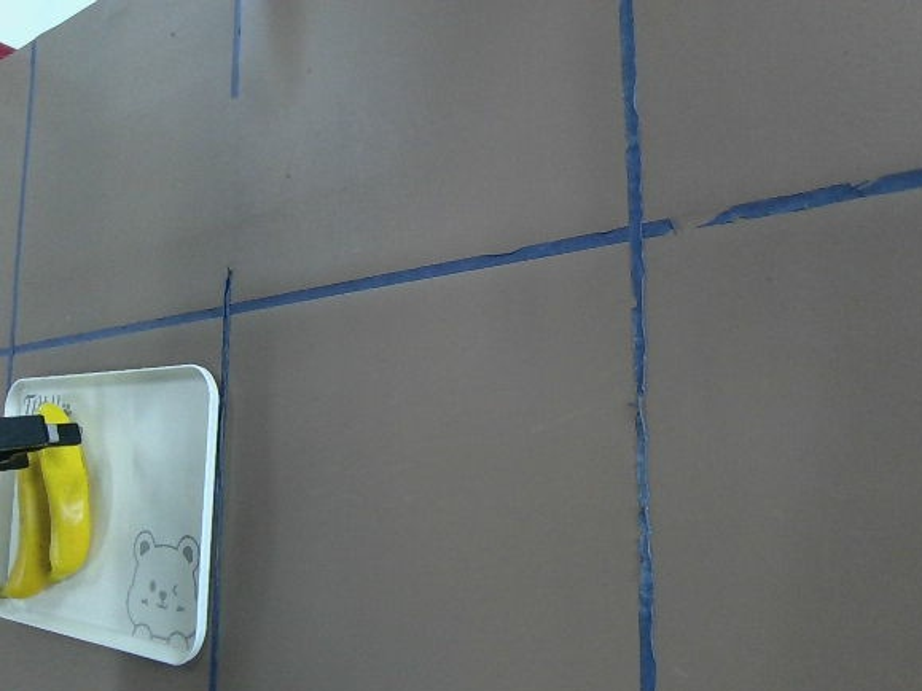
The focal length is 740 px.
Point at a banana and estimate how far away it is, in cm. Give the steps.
Pixel: (29, 572)
Opposite edges: (23, 597), (41, 475)
Apparent span = sqrt((41 - 23)**2 + (597 - 475)**2) = 123 px
Real span ~ 13.2 cm
Distance = focal length * real span / apparent span = 740 * 13.2 / 123 = 79.4 cm
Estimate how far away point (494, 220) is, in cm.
52.5
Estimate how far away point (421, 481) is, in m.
0.537
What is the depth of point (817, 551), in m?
0.392
